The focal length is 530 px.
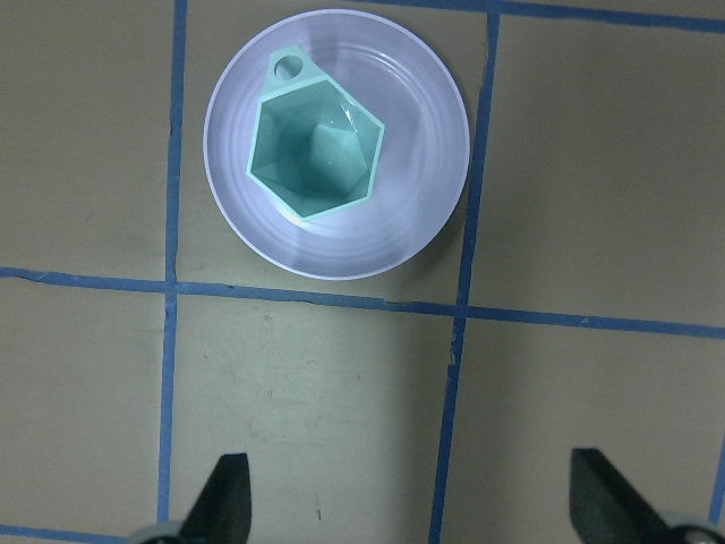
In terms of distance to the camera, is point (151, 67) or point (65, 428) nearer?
point (151, 67)

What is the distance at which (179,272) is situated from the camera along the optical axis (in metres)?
0.438

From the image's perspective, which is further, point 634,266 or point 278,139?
point 634,266

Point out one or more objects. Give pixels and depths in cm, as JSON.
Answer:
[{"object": "smooth cup", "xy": [316, 153], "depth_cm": 41.7}]

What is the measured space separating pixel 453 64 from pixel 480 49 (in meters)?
0.023

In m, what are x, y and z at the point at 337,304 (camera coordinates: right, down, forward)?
(-0.024, 0.025, 0.439)

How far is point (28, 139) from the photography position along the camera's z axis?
42.5 cm

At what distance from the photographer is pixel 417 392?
44.8 cm

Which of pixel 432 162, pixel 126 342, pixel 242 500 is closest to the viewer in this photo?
pixel 242 500

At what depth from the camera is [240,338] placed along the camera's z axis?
0.445 metres

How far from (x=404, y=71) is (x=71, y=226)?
298 millimetres

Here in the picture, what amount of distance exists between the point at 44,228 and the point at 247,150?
18.4cm

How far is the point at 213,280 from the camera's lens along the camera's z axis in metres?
0.439

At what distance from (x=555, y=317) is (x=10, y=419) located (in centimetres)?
47.8

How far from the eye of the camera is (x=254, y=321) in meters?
0.443

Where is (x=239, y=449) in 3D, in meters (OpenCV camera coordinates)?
(-0.110, 0.153, 0.458)

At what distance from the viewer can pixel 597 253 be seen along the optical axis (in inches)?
16.87

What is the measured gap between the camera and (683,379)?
0.442 metres
